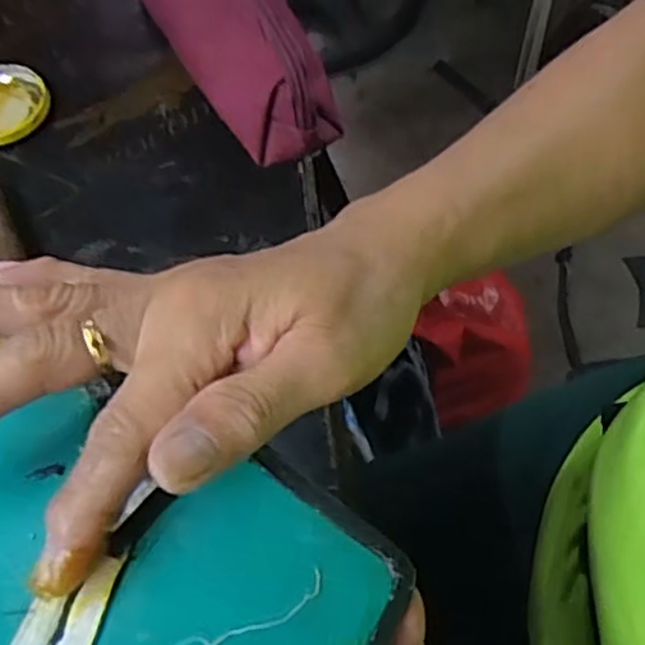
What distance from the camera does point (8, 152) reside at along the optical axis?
508mm

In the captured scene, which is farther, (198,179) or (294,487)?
(198,179)

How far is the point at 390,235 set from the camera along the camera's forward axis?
25.5 centimetres

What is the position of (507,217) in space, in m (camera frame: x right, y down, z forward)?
(0.074, -0.041, 0.284)

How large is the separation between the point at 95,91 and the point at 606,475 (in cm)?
40.7

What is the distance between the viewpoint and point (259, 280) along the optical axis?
0.754ft

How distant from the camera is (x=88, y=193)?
47.8cm

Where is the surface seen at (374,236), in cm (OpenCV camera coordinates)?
(2.0, -2.9, 25.4)

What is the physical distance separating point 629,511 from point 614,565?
0.080 ft

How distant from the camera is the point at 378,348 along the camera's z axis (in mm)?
231

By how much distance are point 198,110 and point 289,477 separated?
0.319m

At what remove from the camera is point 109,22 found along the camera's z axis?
1.791 feet

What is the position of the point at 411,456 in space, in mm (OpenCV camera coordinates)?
(81, 118, 631)

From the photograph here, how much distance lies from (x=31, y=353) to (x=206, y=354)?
0.157ft

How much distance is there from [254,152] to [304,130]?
0.037 metres

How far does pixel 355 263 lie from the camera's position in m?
0.237

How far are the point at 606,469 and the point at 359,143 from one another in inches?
45.15

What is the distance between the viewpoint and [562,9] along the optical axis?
1345 millimetres

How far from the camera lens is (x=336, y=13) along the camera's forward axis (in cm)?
158.6
